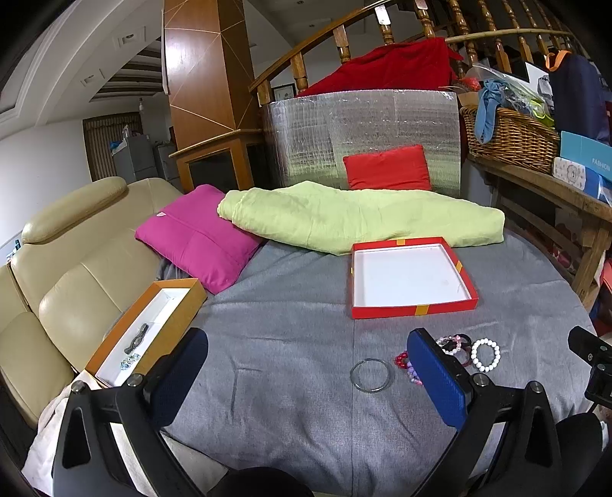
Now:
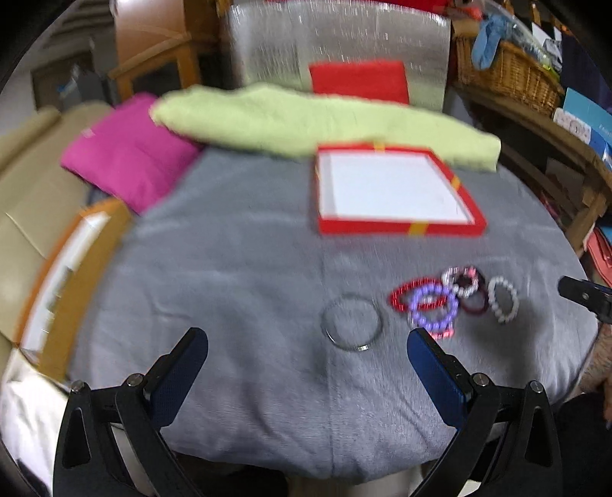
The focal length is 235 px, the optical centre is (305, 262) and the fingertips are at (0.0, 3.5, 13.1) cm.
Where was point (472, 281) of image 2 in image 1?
[456, 345]
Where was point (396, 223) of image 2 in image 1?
[406, 308]
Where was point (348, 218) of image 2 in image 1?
[371, 308]
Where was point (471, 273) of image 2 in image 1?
[457, 339]
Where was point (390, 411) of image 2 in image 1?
[392, 431]
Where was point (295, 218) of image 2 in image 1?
[336, 308]
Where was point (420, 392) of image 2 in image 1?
[414, 419]
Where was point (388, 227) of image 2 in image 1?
[400, 311]
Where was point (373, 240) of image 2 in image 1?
[389, 321]
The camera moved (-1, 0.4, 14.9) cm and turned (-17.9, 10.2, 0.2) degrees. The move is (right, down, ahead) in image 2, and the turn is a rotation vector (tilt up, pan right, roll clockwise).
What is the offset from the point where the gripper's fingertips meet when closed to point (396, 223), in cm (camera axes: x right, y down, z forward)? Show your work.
In image 1: (406, 308)
Lens distortion: too large to triangulate
Depth ~ 29.5 cm
Right of the camera ~ 12.1 cm
Down from the camera ~ -5.2 cm
From the fingertips = (right, down, depth) - fingertips = (12.1, -5.2, 29.5) - (0.0, 3.5, 13.1) = (12.1, -8.7, 16.4) cm
Would closing now pinch that exact spot? no
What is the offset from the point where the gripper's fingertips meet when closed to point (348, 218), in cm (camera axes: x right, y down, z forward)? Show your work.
In image 1: (371, 308)
Lens distortion: too large to triangulate
Depth ~ 29.8 cm
Right of the camera = (x - centre x) * depth / focal length = (348 - 305) * 29.8 / 235 = 5.5 cm
Down from the camera = (y - centre y) * depth / focal length = (218 - 262) * 29.8 / 235 = -5.6 cm
From the fingertips = (right, down, depth) - fingertips = (5.5, -5.6, 29.8) - (0.0, 3.5, 13.1) = (5.5, -9.1, 16.7) cm
Would closing now pinch that exact spot? no
